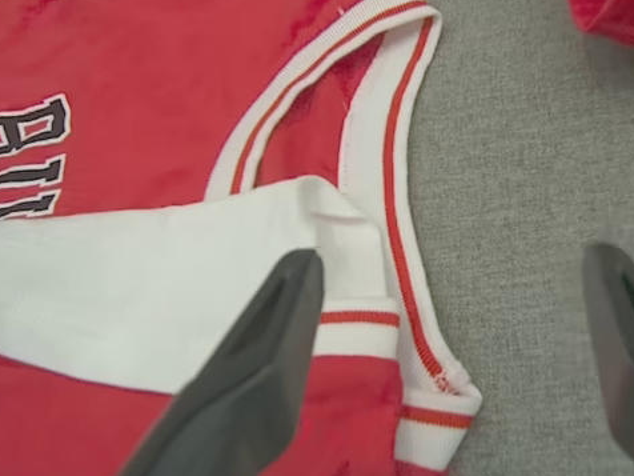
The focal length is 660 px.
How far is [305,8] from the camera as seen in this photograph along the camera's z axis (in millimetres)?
240

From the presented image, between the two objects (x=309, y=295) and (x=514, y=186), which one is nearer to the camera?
(x=309, y=295)

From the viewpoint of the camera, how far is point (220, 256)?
194 millimetres

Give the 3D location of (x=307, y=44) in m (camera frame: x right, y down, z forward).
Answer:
(-0.003, -0.068, 0.232)

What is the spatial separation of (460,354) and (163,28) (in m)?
0.183

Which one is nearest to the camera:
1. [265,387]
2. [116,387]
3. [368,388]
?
[265,387]

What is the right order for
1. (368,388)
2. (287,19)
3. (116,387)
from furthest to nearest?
1. (287,19)
2. (116,387)
3. (368,388)

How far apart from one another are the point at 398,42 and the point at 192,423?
0.178 m

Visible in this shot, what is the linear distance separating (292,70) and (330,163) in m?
0.043

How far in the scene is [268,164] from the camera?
21.7cm

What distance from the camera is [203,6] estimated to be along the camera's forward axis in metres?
0.270

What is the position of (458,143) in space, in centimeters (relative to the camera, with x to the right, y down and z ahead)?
(4.3, -2.9, 19.7)

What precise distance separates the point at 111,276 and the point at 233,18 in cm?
11.5

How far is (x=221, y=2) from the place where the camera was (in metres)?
0.268

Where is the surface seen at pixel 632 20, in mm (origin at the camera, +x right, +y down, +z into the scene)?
(82, -57, 159)

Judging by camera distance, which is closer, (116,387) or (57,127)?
(116,387)

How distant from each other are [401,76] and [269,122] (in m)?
0.046

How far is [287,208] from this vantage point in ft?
0.609

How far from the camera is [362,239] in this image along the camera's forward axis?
0.182 meters

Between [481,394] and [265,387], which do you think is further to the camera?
[481,394]

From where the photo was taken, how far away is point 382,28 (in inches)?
8.61

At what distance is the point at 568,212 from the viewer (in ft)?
0.564

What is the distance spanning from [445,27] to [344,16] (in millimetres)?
36
